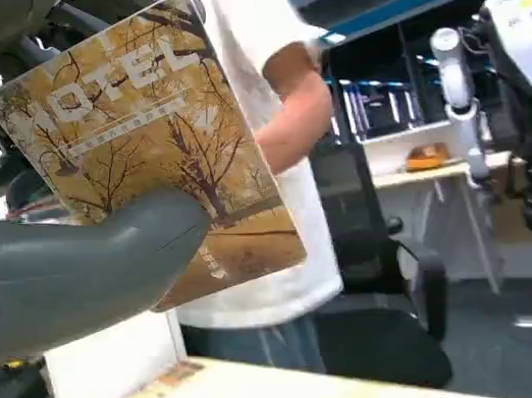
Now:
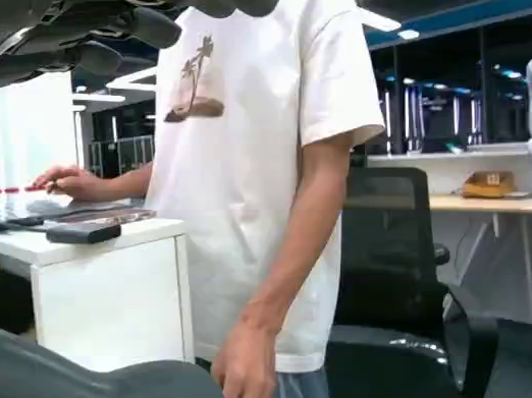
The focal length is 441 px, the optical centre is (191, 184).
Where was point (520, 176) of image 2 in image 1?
[452, 144]
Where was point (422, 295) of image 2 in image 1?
[379, 255]
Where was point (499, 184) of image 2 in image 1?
[436, 155]
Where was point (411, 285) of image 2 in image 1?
[370, 249]
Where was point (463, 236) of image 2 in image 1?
[414, 208]
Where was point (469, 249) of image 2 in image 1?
[421, 218]
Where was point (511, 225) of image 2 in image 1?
[453, 191]
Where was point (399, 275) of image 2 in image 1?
[357, 242]
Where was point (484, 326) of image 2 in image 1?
[432, 264]
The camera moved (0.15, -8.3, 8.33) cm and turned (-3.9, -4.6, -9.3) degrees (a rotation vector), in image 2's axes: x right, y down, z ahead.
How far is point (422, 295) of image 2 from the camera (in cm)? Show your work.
Match in image 1: (379, 255)
Lens distortion: small
Corrected for the turn = (379, 255) rotated by (3.9, 4.6, 9.3) degrees = (408, 260)
Shift in y = 260 - 295 = -35 px
Pixels from centre = 260 - 184 = 76 px
Depth = (focal length * move down - pixels from centre * move ahead) / shift = (441 * (-8.3) - 76 * 8.33) / (-35) = (-3660.3 - 633.08) / (-35) = -4293.38 / (-35) = 122.7 cm
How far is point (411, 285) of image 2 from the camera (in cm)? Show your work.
Match in image 1: (370, 249)
Lens distortion: small
Corrected for the turn = (370, 249) rotated by (3.9, 4.6, 9.3) degrees = (400, 252)
Shift in y = 252 - 285 = -33 px
Pixels from centre = 252 - 184 = 68 px
Depth = (focal length * move down - pixels from centre * move ahead) / shift = (441 * (-8.3) - 68 * 8.33) / (-33) = (-3660.3 - 566.44) / (-33) = -4226.74 / (-33) = 128.1 cm
